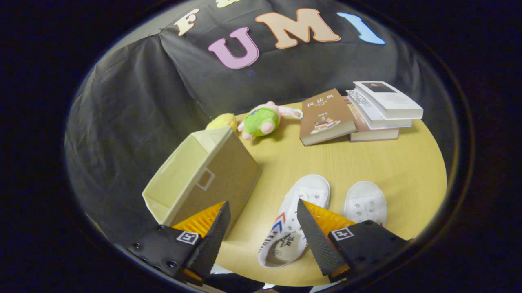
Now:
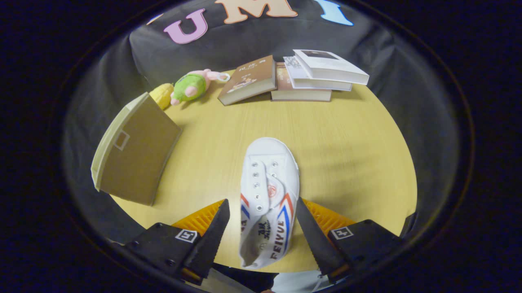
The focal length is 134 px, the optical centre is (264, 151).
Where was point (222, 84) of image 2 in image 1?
[294, 120]
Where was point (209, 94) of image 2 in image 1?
[282, 131]
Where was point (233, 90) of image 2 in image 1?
[317, 132]
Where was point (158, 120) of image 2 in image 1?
[242, 159]
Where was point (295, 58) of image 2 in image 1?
[358, 92]
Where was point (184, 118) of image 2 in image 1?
[261, 155]
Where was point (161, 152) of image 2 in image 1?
[242, 191]
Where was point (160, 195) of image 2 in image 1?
[235, 233]
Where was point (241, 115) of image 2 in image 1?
[327, 157]
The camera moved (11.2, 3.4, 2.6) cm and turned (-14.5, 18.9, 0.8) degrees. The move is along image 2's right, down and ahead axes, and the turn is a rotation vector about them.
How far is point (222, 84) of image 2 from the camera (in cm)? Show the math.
In image 1: (294, 120)
Lens distortion: too large to triangulate
Estimated depth ≈ 44.5 cm
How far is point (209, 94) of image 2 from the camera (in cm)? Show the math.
In image 1: (282, 131)
Lens distortion: too large to triangulate
Estimated depth ≈ 42.4 cm
